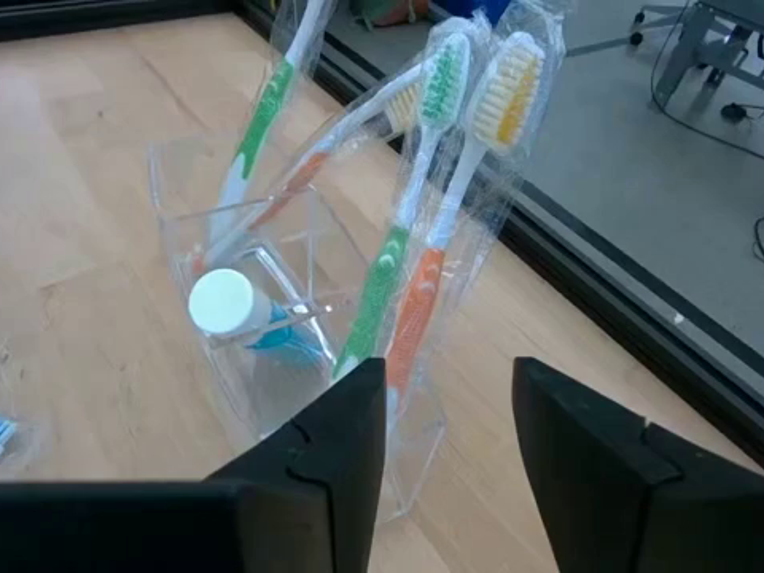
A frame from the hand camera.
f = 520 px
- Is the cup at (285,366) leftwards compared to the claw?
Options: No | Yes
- Yes
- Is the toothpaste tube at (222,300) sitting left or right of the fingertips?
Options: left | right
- left
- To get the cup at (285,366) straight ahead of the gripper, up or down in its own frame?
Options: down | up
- down
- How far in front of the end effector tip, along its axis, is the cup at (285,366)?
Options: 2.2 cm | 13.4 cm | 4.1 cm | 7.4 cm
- 13.4 cm
